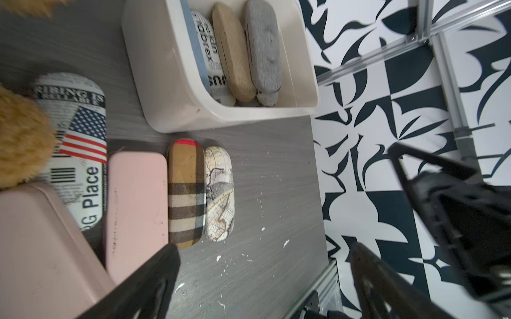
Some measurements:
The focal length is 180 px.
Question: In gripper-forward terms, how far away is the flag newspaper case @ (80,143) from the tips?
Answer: 112 mm

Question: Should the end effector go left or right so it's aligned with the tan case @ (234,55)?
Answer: Left

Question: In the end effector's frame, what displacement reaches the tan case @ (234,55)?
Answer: Left 41 mm, up 91 mm and forward 255 mm

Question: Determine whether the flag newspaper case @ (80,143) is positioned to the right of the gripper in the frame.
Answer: Nope

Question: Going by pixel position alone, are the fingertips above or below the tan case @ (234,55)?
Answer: Below

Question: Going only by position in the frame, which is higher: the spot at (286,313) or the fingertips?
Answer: The fingertips

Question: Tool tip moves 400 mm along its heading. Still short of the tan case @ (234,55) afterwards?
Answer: Nope

